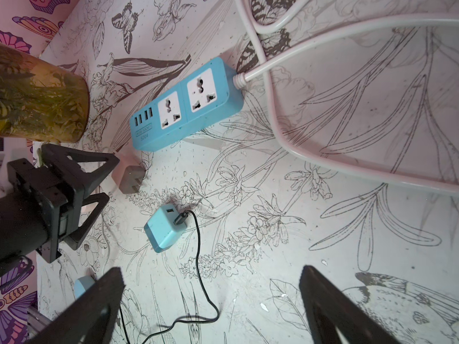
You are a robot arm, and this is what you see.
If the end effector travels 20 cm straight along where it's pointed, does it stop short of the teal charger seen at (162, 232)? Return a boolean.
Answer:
false
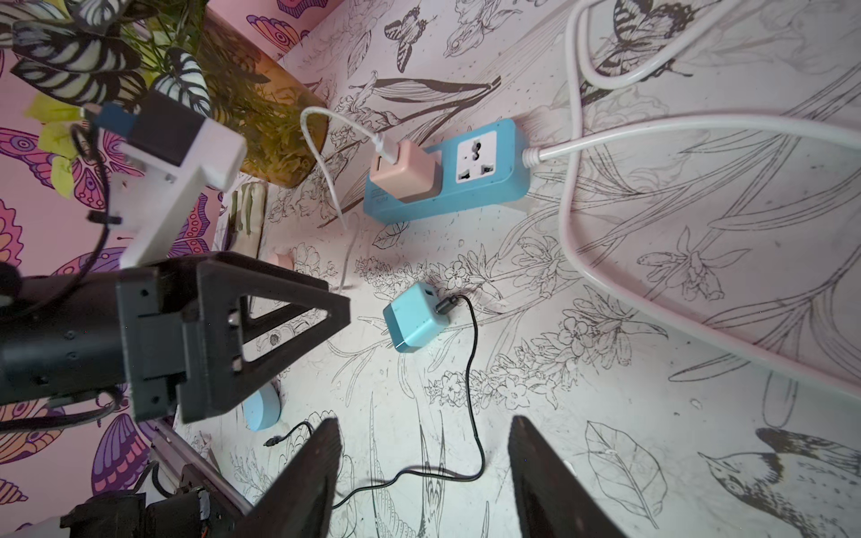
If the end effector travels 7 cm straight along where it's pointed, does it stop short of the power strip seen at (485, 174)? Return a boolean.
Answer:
true
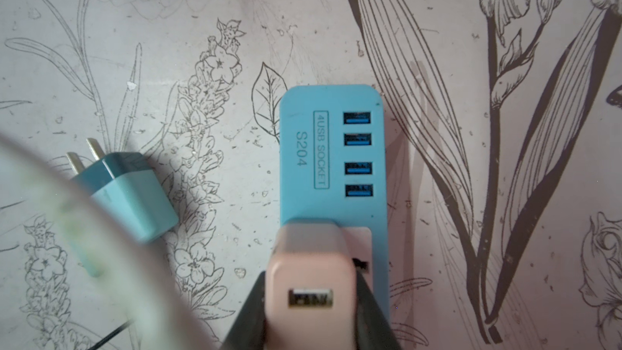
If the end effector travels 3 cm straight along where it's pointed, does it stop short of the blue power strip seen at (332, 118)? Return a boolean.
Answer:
true
